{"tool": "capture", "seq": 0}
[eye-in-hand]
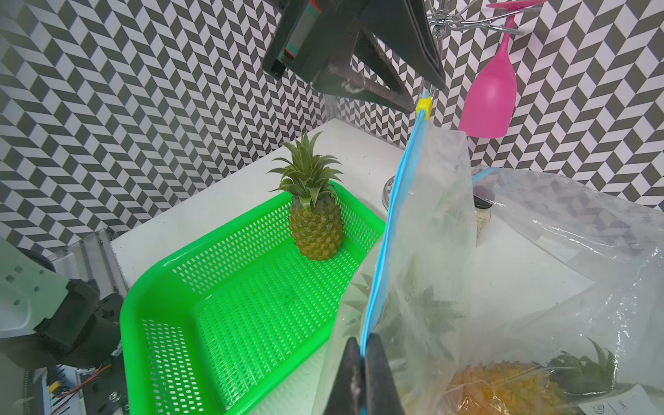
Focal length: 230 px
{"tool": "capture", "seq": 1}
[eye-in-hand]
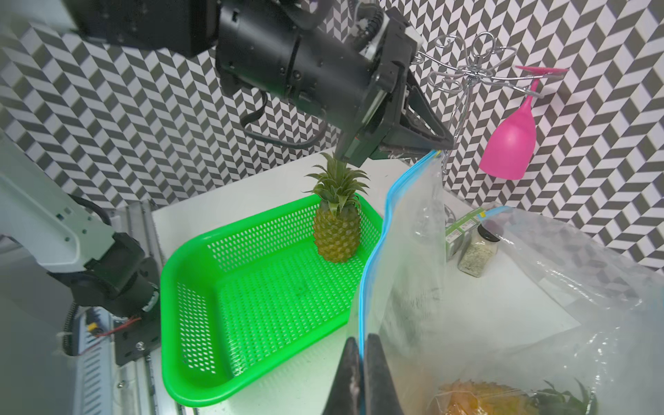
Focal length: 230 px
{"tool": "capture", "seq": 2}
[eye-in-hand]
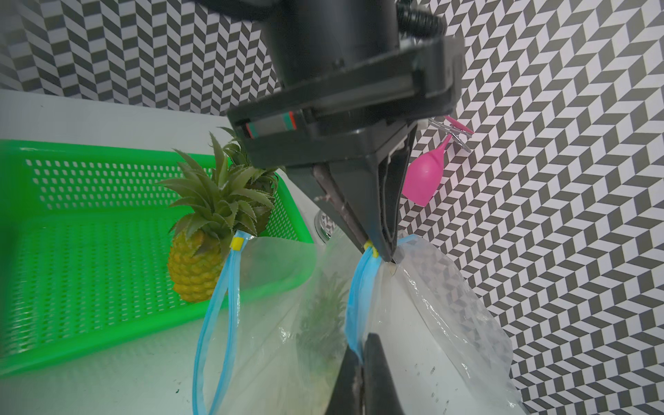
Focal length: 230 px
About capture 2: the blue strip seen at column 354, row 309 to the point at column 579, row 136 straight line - 52.2cm.
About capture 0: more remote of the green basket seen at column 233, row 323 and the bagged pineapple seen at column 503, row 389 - The green basket.
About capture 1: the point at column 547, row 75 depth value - 42.0cm.
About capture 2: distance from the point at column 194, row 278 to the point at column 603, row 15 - 68.7cm.
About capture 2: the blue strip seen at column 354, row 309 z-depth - 10.1cm.
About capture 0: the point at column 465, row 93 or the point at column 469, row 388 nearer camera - The point at column 469, row 388.
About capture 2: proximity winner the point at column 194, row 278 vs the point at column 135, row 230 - The point at column 194, row 278.
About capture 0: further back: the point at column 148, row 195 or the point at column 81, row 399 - The point at column 148, row 195.
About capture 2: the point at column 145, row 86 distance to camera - 54.2cm.
